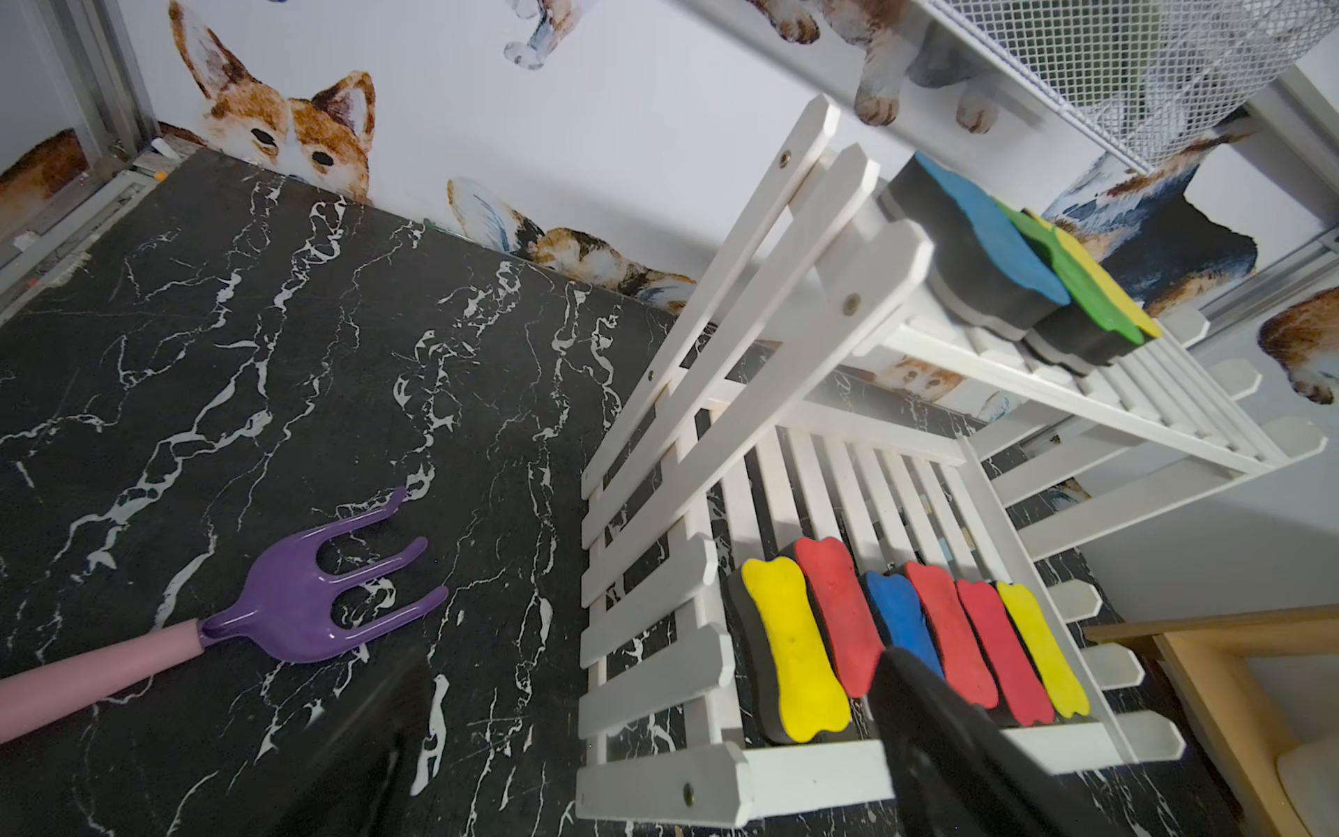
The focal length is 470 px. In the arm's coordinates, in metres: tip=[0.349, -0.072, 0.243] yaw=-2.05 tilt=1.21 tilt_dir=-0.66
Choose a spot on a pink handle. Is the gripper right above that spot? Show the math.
Pink handle: at (150, 658)
Spot straight below the gripper: (474, 771)
Gap right in the image ≈ -0.158 m
Gap up in the image ≈ 0.034 m
Image right, in the arm's axes = (cos(yaw), sin(yaw)) = (cos(-2.05), sin(-2.05)) = (-0.461, -0.887)
Image up, in the arm's axes = (-sin(yaw), cos(yaw)) = (0.887, -0.461)
Move = gap right × image right + gap up × image up = -0.158 × (-0.461, -0.887) + 0.034 × (0.887, -0.461) = (0.103, 0.124) m
New position = tip + move = (0.349, -0.072) + (0.103, 0.124) = (0.452, 0.052) m
Length of the move = √(0.103² + 0.124²) = 0.161 m
Lined up (within 0.02 m)? 0.161 ≥ 0.02, so no
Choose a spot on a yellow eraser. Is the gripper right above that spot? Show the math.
Yellow eraser: at (1020, 602)
Spot straight below the gripper: (474, 771)
Gap right in the image ≈ 0.298 m
Gap up in the image ≈ 0.082 m
Image right, in the arm's axes = (cos(yaw), sin(yaw)) = (cos(-2.05), sin(-2.05)) = (-0.461, -0.887)
Image up, in the arm's axes = (-sin(yaw), cos(yaw)) = (0.887, -0.461)
Move = gap right × image right + gap up × image up = 0.298 × (-0.461, -0.887) + 0.082 × (0.887, -0.461) = (-0.065, -0.302) m
New position = tip + move = (0.349, -0.072) + (-0.065, -0.302) = (0.284, -0.374) m
Length of the move = √((-0.065)² + (-0.302)²) = 0.309 m
Lined up (within 0.02 m)? 0.309 ≥ 0.02, so no
